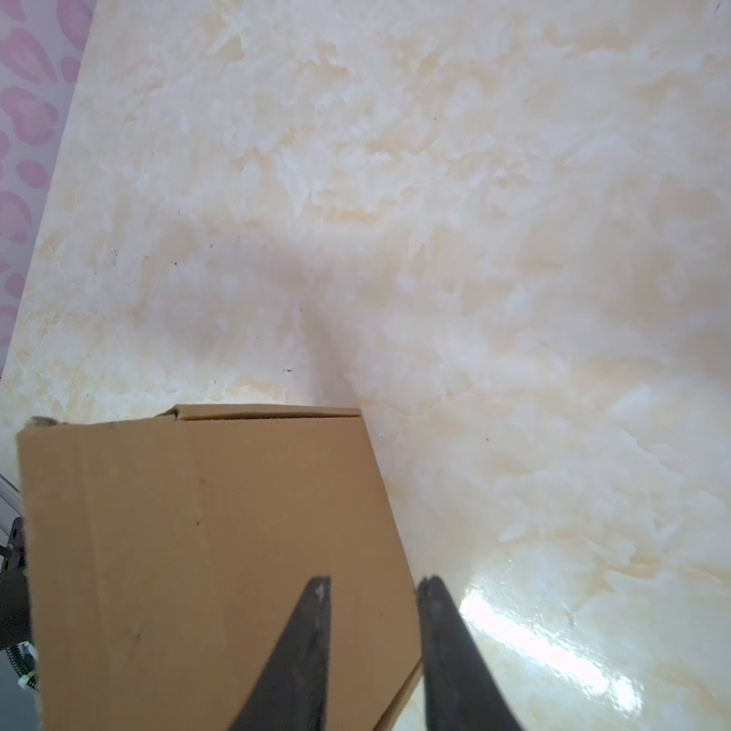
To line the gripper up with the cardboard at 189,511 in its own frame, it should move 6.7 centimeters left and 2.7 centimeters down.
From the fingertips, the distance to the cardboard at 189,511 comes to 9.0 centimeters.
